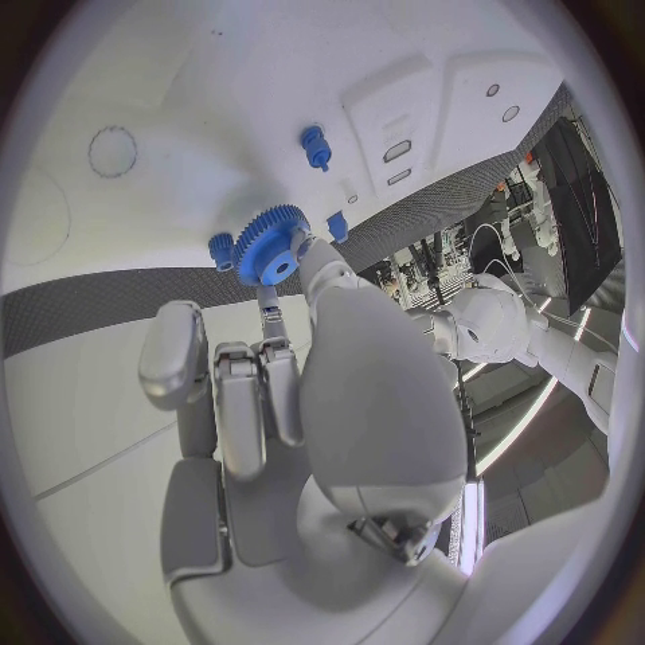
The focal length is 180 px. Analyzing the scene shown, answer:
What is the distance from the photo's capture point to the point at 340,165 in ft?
0.396

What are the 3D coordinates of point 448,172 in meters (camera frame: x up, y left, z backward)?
(0.150, -0.162, -0.160)

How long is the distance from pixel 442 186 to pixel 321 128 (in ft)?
0.764

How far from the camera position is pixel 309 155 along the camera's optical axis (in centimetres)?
8.7

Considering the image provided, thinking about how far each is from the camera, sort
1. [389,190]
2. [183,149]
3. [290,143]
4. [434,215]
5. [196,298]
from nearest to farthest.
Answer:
[183,149] < [290,143] < [389,190] < [196,298] < [434,215]

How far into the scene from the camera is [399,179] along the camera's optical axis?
0.487 ft

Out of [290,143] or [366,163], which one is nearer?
[290,143]

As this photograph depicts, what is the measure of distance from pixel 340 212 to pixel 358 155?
0.077 metres

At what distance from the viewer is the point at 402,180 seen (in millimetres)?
153

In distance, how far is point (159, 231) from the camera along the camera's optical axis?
3.63 inches

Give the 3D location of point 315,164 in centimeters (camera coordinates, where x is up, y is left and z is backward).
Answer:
(7.5, 0.1, -9.2)

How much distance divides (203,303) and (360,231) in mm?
285

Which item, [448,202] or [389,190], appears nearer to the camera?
[389,190]

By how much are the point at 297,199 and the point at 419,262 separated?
2.259 ft

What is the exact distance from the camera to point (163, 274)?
14.6 centimetres

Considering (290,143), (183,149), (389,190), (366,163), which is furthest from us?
(389,190)

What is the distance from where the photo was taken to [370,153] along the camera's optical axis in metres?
0.107

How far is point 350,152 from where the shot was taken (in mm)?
109

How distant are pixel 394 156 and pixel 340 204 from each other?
0.073 metres

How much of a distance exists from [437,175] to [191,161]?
24.1cm

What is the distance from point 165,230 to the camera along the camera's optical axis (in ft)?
0.313

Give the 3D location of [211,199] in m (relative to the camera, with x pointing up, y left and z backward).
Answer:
(0.065, 0.069, -0.097)

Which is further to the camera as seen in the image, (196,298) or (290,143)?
(196,298)
